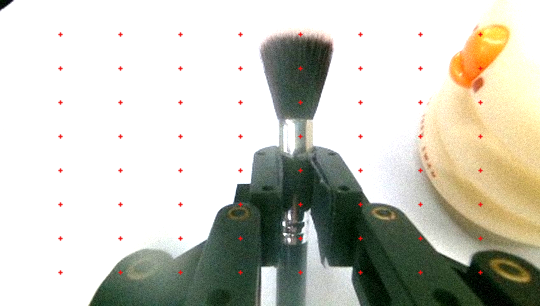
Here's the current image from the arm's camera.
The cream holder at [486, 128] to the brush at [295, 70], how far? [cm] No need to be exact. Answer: 8 centimetres
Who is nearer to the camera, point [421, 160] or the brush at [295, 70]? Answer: the brush at [295, 70]
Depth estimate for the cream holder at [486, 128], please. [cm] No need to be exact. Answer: 10 centimetres
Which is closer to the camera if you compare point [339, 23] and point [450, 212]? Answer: point [450, 212]
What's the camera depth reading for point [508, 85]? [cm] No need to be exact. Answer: 8 centimetres
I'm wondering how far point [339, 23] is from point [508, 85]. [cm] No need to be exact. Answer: 16 centimetres
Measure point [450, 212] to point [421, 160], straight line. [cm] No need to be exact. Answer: 3 centimetres
